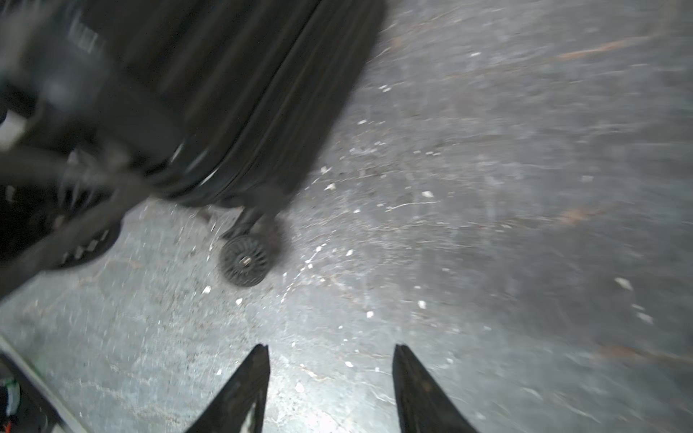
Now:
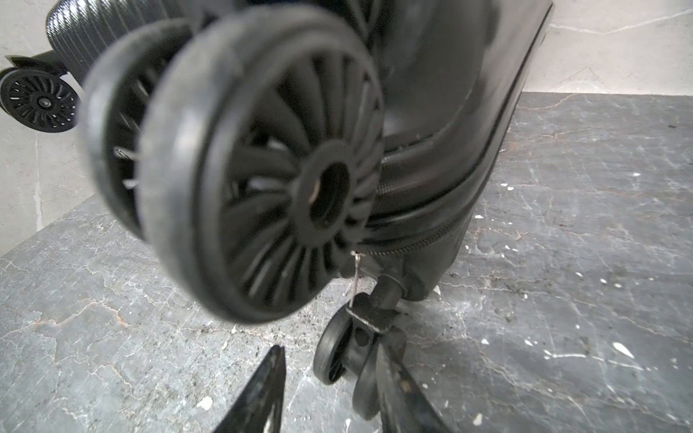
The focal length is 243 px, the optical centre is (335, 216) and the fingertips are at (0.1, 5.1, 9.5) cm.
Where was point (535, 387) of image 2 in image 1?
[379, 228]
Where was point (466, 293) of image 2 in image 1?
[349, 183]
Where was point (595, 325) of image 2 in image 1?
[417, 184]
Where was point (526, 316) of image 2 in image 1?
[381, 189]
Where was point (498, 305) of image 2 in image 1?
[367, 186]
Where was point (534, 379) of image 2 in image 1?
[379, 224]
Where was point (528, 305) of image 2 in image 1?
[384, 181]
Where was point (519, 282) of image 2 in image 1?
[381, 167]
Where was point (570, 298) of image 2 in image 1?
[408, 170]
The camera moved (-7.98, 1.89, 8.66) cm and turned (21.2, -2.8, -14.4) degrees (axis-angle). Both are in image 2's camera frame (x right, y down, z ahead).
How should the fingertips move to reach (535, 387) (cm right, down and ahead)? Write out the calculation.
Match in image 1: (379, 228)
Lens distortion: small
With the camera's turn undone = (379, 228) rotated by (-21.2, 2.8, 14.4) degrees = (379, 338)
Parallax in x = 379 - 535 = -156 px
Pixels from centre = 379 - 335 = 44 px
Depth = (focal length * move right - pixels from centre * move ahead) / parallax = (243 * (-7.98) - 44 * 8.66) / (-156) = (-1939.14 - 381.04) / (-156) = -2320.18 / (-156) = 14.9 cm
Right of the camera ≈ 12.3 cm
Down from the camera ≈ 9.8 cm
Offset = (right, down, depth) - fingertips = (12.3, 9.8, 14.9) - (0.1, 5.1, 9.5) = (12.2, 4.7, 5.4) cm
Between the fingers? no
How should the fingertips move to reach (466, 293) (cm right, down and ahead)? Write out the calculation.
Match in image 1: (349, 183)
Lens distortion: small
With the camera's turn undone = (349, 183) rotated by (-21.2, 2.8, 14.4) degrees = (358, 280)
Parallax in x = 358 - 466 = -108 px
Pixels from centre = 358 - 335 = 23 px
Depth = (focal length * move right - pixels from centre * move ahead) / parallax = (243 * (-7.98) - 23 * 8.66) / (-108) = (-1939.14 - 199.18) / (-108) = -2138.32 / (-108) = 19.8 cm
Right of the camera ≈ 10.7 cm
Down from the camera ≈ 5.8 cm
Offset = (right, down, depth) - fingertips = (10.7, 5.8, 19.8) - (0.1, 5.1, 9.5) = (10.6, 0.7, 10.3) cm
Between the fingers? no
